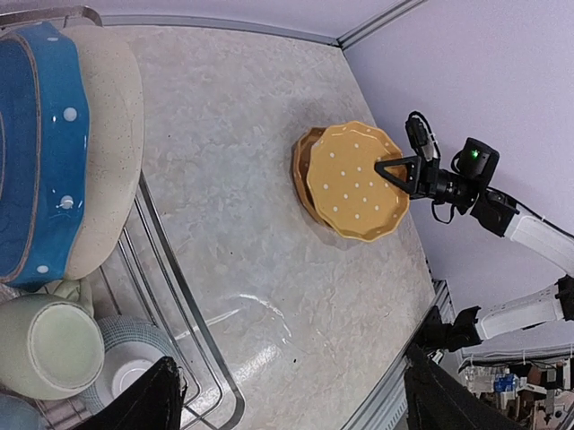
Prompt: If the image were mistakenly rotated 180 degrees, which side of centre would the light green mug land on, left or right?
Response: right

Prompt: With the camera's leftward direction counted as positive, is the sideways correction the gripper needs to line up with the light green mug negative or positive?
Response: positive

